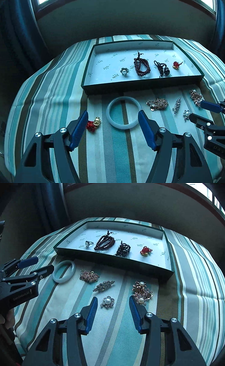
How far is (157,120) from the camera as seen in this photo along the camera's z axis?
158 millimetres

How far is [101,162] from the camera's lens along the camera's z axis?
12.5 cm

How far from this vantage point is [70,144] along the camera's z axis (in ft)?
0.209

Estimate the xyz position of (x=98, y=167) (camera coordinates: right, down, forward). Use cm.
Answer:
(-2.4, 13.1, 11.9)

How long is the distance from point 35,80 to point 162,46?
56.8 cm

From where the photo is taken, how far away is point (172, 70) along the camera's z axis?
0.757 ft

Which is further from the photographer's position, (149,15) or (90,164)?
(149,15)

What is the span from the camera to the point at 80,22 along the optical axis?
0.559 meters

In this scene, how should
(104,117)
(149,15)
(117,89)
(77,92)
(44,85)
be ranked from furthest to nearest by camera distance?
(149,15) > (44,85) > (77,92) > (117,89) > (104,117)

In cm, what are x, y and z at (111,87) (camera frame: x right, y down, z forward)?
(-0.2, -0.9, 19.4)

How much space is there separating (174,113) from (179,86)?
0.267 ft

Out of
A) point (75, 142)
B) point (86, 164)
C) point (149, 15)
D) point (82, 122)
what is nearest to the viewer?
point (75, 142)

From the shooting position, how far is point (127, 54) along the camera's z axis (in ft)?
0.995

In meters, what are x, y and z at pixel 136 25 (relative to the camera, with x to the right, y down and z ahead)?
(0.197, -0.547, 0.607)

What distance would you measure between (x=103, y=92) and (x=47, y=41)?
87.8cm

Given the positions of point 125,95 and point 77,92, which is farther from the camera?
point 77,92

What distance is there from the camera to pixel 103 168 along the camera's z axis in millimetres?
118

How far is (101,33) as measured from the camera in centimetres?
66.3

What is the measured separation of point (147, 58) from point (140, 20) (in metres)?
0.567

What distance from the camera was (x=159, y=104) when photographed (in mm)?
171

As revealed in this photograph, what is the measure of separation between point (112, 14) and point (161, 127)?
77.8cm

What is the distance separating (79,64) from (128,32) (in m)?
0.599
